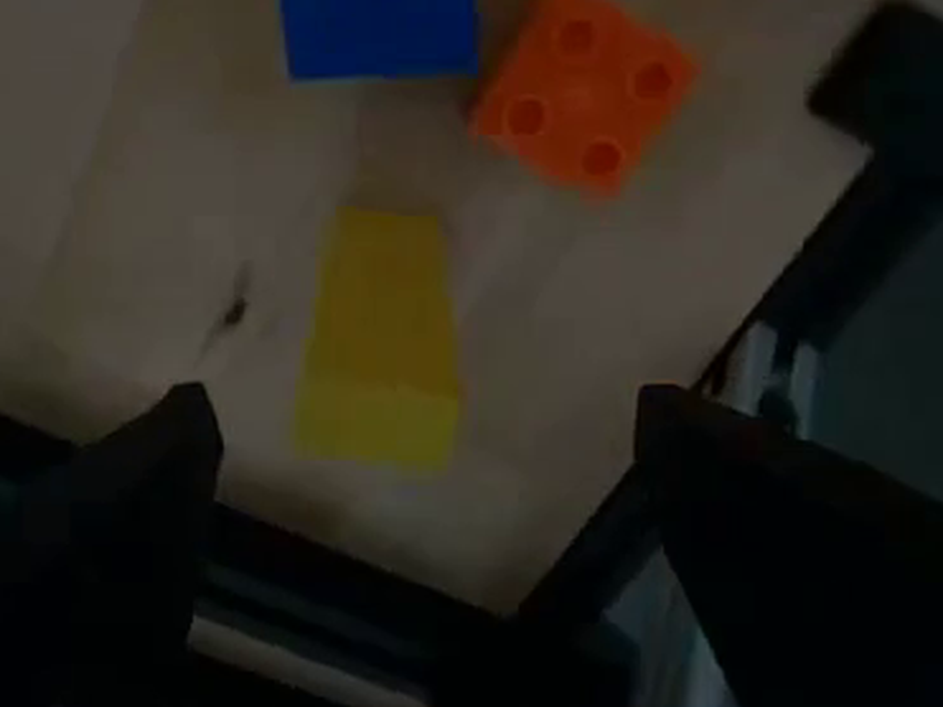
In a Cartesian frame with y pointing up over the image, would subtracting the y of the orange four-stud brick @ <580, 82> from the y of the small yellow plastic brick @ <382, 336> give a negative or positive number? Return JSON.
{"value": "negative"}

If the image were flipped only top to bottom, which side of the small yellow plastic brick @ <382, 336> would the orange four-stud brick @ <580, 82> be on, left or right? Return JSON.
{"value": "right"}

In 'from the camera, the orange four-stud brick @ <580, 82> is on the ___ of the blue two-stud brick @ <377, 1>', which option is incorrect, left or right? Return JSON.
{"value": "left"}

If the items were listed from top to bottom as they appear in the image, would the blue two-stud brick @ <377, 1> come before the small yellow plastic brick @ <382, 336>? Return JSON.
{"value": "yes"}

